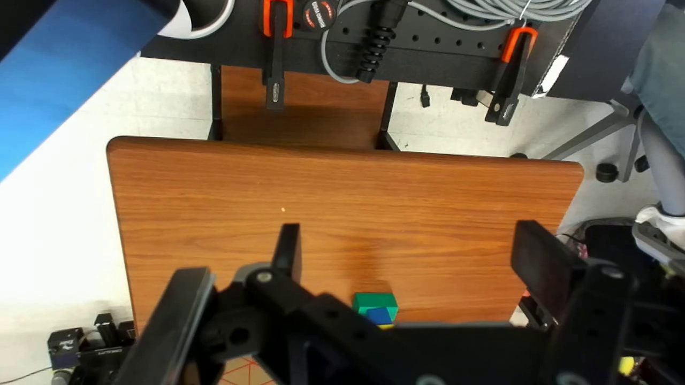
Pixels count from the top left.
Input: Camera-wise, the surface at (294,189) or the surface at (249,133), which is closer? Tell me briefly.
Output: The closer one is the surface at (294,189).
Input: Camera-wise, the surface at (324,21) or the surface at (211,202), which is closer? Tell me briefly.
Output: The closer one is the surface at (324,21).
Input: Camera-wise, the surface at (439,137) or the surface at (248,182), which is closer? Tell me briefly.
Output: The closer one is the surface at (248,182).
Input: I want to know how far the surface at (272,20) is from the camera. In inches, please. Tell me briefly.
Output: 15.4 inches or so.
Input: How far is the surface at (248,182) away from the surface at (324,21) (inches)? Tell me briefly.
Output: Roughly 7.8 inches.
